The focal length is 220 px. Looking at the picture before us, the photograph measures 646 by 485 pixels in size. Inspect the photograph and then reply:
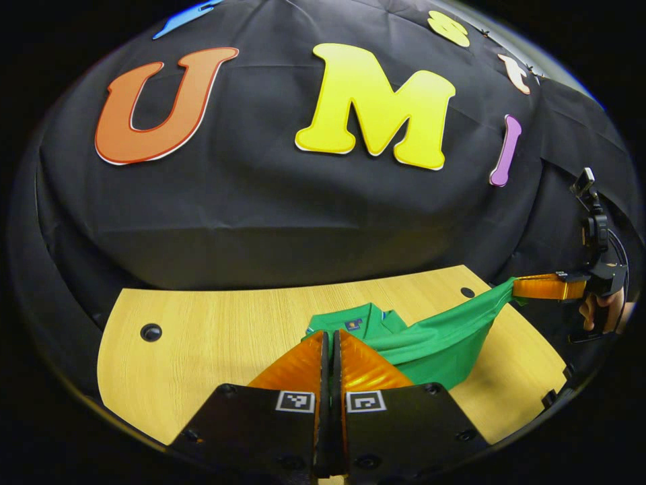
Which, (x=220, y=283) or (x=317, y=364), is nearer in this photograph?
(x=317, y=364)

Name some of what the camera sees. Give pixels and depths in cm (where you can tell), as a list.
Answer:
- shirt (435, 336)
- wooden table (207, 336): 33.1 cm

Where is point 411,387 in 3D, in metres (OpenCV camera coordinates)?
(0.035, 0.067, 0.062)

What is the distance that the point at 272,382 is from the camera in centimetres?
7.8

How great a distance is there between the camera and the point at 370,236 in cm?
46.7

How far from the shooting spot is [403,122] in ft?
1.097

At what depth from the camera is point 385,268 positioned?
0.552m

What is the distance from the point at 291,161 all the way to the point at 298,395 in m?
0.355

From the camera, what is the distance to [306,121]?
30.5 centimetres

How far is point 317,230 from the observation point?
42.3 centimetres

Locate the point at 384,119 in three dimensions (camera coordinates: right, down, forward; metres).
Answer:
(0.110, -0.259, 0.325)

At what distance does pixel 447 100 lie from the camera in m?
0.314

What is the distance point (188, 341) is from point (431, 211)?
623mm

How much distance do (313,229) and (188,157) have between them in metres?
0.282

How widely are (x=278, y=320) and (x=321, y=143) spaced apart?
0.387m

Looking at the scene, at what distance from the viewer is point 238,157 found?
312 mm

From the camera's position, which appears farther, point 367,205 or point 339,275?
point 339,275

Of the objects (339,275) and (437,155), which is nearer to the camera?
(437,155)
